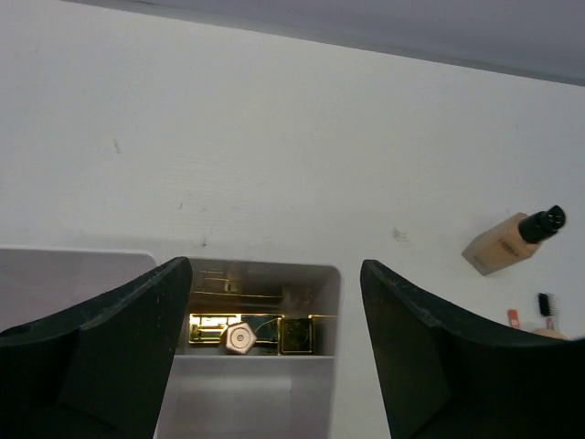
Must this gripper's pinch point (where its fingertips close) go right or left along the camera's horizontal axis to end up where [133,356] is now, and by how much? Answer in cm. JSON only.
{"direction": "left", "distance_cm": 3.7}

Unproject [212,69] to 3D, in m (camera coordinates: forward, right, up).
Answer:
(0.402, -0.086, 0.175)

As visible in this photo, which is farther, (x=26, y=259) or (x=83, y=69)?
(x=83, y=69)

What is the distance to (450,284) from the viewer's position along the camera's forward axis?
34.7 cm

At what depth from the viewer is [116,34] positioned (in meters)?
0.400

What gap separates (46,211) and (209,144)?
0.159m

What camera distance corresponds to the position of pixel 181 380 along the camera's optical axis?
27.4 cm

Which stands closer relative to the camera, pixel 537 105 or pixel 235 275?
pixel 235 275

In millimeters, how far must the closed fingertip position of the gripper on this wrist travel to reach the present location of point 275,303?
141

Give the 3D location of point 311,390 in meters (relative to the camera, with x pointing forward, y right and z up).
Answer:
(0.234, 0.015, -0.109)

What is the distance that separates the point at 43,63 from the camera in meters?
0.369

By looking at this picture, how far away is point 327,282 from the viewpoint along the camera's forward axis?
0.677ft

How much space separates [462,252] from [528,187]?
0.441 feet

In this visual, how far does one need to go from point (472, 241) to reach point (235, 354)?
283mm

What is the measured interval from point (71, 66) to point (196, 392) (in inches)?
13.84

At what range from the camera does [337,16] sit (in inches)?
18.08

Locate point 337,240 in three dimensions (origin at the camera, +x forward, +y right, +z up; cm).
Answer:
(34.6, 4.7, -1.4)

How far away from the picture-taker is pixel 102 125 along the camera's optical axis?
0.352 m

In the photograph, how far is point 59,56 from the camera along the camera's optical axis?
1.233 ft

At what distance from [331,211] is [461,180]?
0.161 meters

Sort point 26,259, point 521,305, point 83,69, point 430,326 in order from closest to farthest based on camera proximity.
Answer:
point 430,326
point 26,259
point 521,305
point 83,69

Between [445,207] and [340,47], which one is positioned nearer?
[445,207]

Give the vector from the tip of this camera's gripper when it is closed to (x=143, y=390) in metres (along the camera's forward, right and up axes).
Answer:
(-0.044, -0.037, -0.032)

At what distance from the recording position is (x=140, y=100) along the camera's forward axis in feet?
1.217

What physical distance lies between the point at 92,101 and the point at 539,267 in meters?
0.494

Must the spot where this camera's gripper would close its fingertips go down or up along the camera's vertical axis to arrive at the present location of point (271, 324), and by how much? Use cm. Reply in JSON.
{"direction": "down", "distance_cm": 4.2}

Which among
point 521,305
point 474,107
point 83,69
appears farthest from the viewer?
point 474,107
